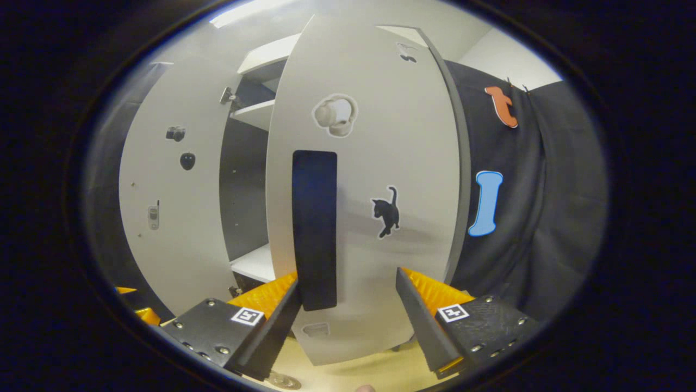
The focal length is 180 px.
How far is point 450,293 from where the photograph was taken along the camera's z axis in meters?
0.09

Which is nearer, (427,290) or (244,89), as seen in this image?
(427,290)

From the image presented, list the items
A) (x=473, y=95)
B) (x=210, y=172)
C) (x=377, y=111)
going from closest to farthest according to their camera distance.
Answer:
(x=377, y=111), (x=210, y=172), (x=473, y=95)

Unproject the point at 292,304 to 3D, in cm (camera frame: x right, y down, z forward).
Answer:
(-4.0, 8.3, 9.8)

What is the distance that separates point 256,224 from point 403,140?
51.2cm

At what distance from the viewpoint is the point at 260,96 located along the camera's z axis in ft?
1.36

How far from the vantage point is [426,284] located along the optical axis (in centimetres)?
10.7

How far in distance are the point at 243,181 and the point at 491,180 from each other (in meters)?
0.88

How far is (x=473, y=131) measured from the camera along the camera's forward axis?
1.664 feet

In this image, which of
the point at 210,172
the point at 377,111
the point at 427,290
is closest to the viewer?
the point at 427,290

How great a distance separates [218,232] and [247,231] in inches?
4.78

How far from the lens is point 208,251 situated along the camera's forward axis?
0.938ft

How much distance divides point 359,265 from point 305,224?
0.07 m

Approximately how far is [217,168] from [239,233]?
0.22 m

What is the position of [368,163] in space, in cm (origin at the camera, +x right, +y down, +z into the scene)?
(1.7, -3.6, 14.6)

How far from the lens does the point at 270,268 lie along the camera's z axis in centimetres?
37.9

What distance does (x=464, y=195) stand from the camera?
0.21 meters

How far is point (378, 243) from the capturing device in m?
0.15

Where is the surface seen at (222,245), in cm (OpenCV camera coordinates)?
(-31.6, 12.7, 33.7)

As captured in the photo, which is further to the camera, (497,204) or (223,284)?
(497,204)

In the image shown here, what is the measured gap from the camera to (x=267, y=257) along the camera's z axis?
441mm

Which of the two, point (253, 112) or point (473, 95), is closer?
point (253, 112)

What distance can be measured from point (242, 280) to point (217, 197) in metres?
0.29
